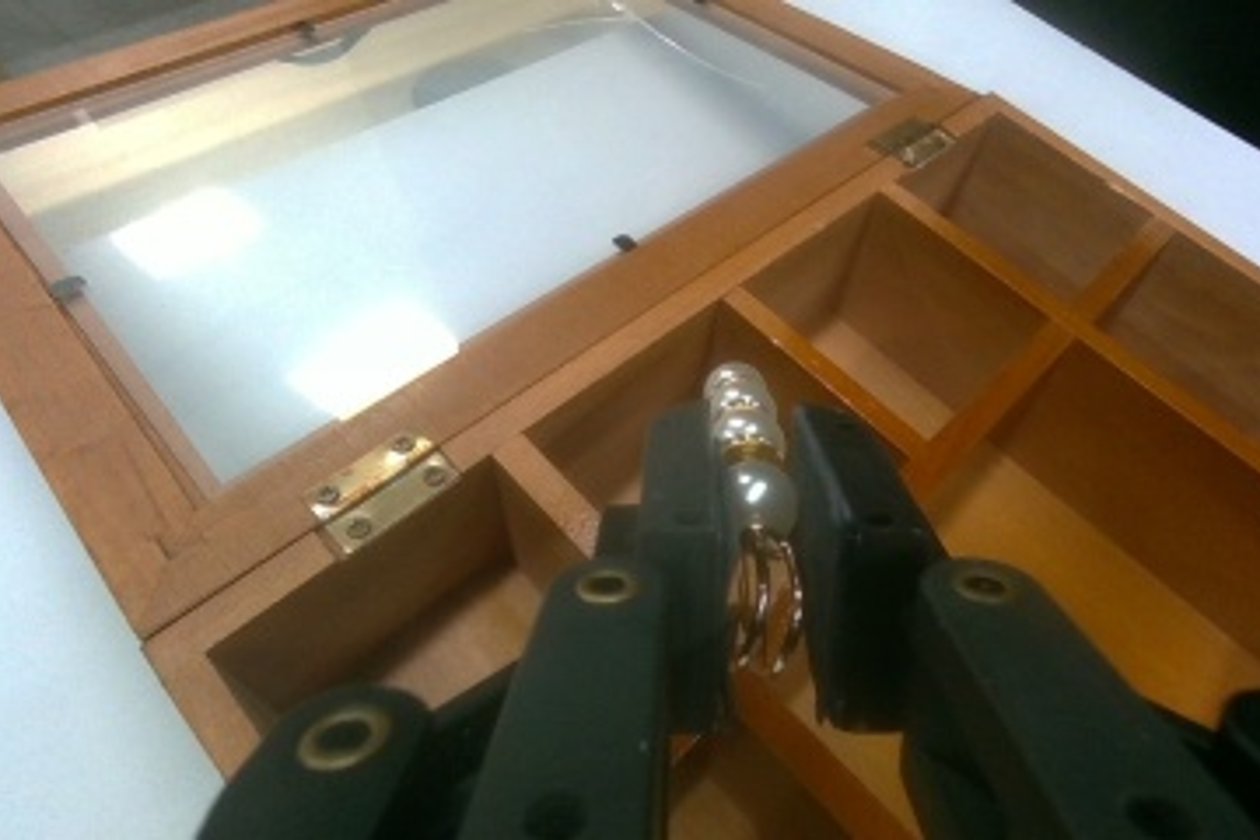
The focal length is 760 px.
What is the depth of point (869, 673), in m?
0.08
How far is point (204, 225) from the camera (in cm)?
22.1
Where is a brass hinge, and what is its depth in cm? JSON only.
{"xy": [404, 474], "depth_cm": 14.1}
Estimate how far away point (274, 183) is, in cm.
23.4
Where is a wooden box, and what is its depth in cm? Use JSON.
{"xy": [1149, 432], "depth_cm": 18.6}
